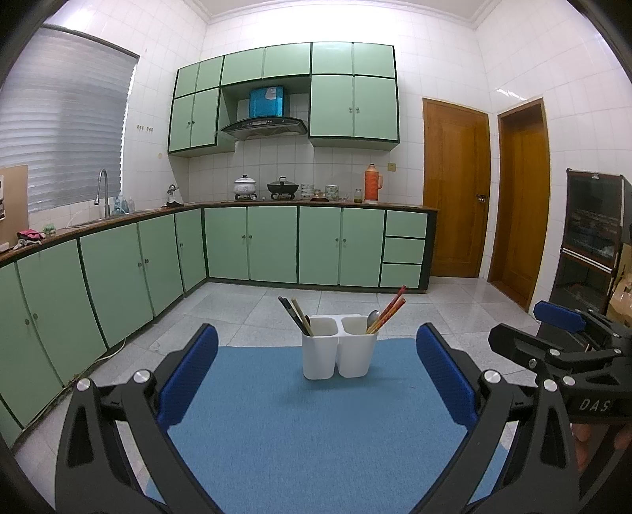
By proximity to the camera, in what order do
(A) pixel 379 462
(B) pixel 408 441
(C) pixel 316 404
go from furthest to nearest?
(C) pixel 316 404, (B) pixel 408 441, (A) pixel 379 462

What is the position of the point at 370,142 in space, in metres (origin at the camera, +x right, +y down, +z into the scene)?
(0.477, -1.056, 1.971)

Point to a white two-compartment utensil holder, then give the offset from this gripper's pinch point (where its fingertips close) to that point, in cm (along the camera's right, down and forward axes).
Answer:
(340, 352), offset (4.6, 14.9, 32.7)

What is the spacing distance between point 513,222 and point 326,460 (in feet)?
9.739

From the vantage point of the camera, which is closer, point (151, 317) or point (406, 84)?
point (151, 317)

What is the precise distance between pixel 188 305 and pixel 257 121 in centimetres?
170.4

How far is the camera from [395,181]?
235.8 cm

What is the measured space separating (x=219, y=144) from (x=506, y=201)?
316.5 cm

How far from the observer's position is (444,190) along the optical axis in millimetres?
2321

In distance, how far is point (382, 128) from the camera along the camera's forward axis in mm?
1824

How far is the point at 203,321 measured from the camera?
1569 millimetres

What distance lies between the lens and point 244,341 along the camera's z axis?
1397 millimetres

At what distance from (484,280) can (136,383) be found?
3169 millimetres

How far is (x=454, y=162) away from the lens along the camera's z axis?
2.220m

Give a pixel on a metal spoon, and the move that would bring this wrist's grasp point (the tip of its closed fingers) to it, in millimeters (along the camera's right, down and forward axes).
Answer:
(373,316), offset (116, 82, 349)

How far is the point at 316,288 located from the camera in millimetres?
2203

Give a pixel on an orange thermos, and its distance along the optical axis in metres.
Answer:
[372, 184], 1.951 metres

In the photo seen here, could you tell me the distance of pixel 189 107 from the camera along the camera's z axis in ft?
6.231

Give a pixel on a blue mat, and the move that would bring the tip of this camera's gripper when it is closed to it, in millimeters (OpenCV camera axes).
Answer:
(316,435), offset (-1, 261, 201)

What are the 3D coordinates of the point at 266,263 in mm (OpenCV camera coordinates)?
(-457, 34, 2177)

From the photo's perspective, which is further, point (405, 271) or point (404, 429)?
point (405, 271)
